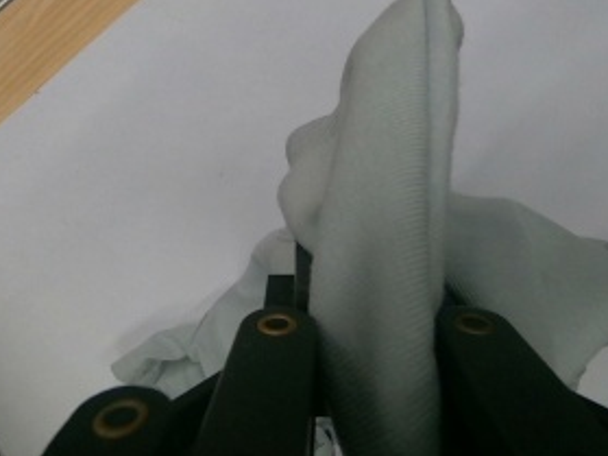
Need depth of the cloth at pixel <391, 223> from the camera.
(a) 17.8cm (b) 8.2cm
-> (b) 8.2cm
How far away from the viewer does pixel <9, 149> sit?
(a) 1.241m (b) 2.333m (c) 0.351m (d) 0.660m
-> (c) 0.351m
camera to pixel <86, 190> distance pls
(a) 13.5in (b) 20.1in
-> (a) 13.5in
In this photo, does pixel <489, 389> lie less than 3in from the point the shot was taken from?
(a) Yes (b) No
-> (a) Yes
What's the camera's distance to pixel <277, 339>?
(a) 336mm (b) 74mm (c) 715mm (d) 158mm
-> (b) 74mm
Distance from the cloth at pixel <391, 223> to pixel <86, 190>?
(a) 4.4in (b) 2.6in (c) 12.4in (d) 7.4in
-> (c) 12.4in
